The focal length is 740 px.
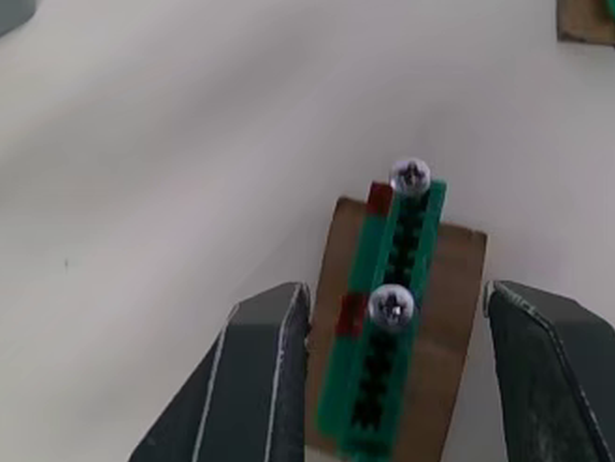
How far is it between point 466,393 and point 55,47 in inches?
4.12

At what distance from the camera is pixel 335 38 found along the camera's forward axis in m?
0.149

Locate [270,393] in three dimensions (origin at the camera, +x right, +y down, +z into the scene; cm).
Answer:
(-0.4, 1.6, 7.1)

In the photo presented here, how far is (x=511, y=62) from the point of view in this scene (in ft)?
0.477

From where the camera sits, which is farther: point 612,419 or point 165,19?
point 165,19

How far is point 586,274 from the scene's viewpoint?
0.415ft

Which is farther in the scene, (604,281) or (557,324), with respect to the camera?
(604,281)

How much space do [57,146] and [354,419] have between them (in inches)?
3.11

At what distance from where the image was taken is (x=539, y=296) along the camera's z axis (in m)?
0.095

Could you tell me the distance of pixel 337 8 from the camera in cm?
15.2

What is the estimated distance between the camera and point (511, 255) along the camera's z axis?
12.9 cm

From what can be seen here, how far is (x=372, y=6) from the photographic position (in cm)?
15.2

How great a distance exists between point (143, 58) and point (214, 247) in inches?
1.71

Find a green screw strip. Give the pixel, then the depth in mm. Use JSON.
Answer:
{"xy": [382, 339], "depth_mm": 108}

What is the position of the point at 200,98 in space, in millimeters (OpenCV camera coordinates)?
(-21, -26, 145)

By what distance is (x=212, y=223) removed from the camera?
0.442 ft

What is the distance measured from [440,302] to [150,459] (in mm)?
62

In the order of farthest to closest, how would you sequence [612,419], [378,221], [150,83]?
[150,83]
[378,221]
[612,419]
